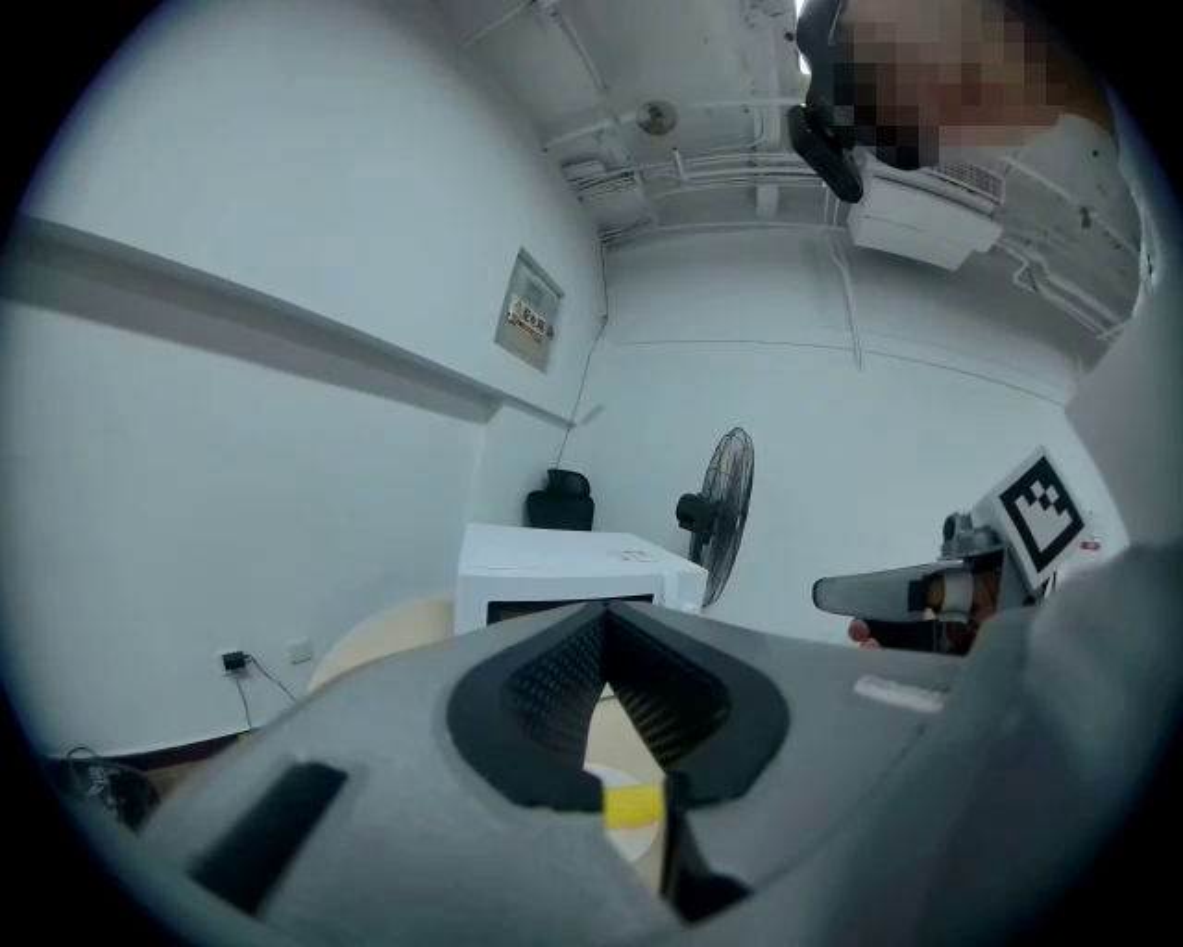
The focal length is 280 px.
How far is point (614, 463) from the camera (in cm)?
184.4
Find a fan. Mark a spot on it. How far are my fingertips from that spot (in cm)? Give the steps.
Where the fingertips would meet: pixel (616, 597), depth ≈ 11.0 cm
Fan: pixel (712, 515), depth ≈ 114.4 cm
Ahead = object depth − fingertip depth = 114.4 − 11.0 = 103.4 cm
Right of the fingertips ≈ 48.8 cm
Down from the fingertips ≈ 14.4 cm
Distance = √(ahead² + right² + down²) = √(103.4² + 48.8² + 14.4²) = 115.2 cm
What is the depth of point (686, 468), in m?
1.660
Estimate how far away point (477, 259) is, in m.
0.973
